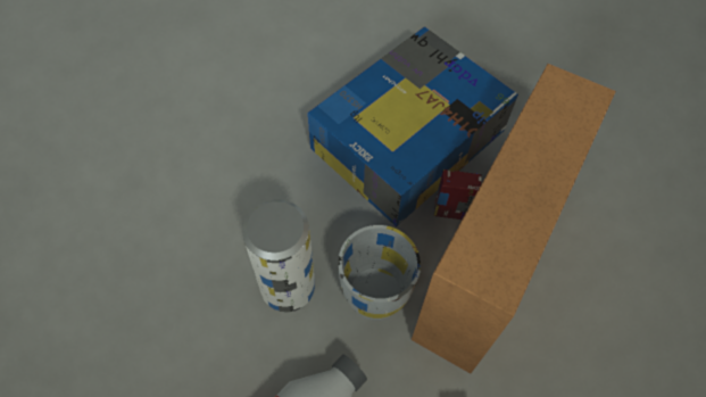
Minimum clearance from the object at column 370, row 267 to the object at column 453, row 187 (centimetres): 7.0
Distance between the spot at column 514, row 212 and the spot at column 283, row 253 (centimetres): 17.8
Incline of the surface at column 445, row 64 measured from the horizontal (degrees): 0
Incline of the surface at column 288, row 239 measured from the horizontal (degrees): 0
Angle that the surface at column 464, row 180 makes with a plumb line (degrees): 90
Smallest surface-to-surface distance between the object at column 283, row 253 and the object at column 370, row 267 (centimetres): 2.3
